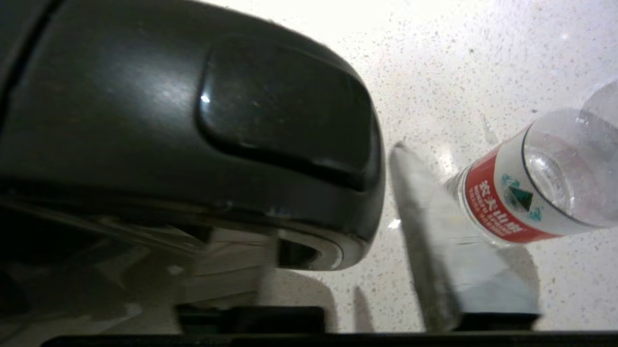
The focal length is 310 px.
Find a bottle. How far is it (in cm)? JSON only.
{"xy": [535, 193], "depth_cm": 14.6}
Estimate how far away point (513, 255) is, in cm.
23.8
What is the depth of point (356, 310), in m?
0.22
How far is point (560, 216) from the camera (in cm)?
14.2
